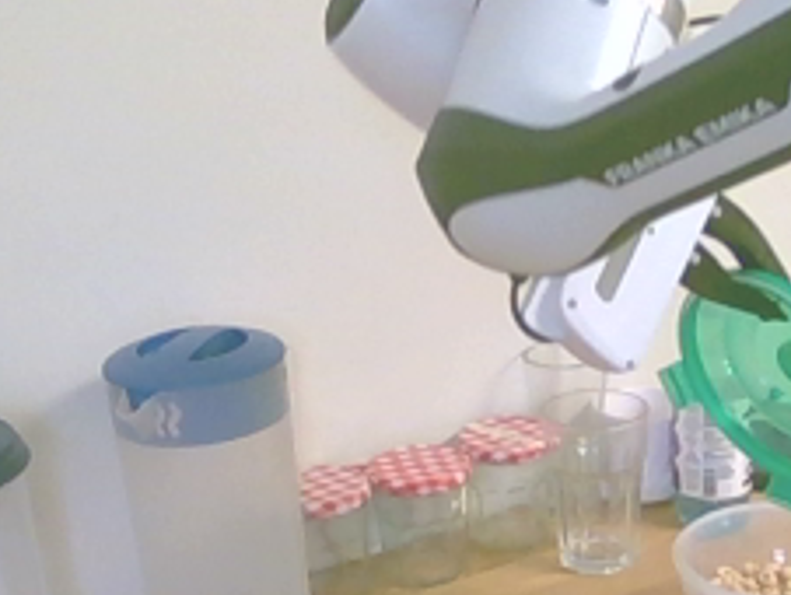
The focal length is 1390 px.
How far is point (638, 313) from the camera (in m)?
0.79
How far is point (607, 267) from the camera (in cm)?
77.2
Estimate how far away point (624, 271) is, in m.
0.78
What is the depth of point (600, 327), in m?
0.77
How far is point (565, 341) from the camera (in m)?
0.78
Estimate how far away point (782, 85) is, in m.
0.49
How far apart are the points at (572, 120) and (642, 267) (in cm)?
23.5
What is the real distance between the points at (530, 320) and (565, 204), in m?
0.19
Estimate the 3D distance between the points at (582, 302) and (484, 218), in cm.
17.9
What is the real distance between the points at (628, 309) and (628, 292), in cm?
1.0
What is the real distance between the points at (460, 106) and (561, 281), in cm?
17.5
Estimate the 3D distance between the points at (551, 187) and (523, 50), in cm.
6.6
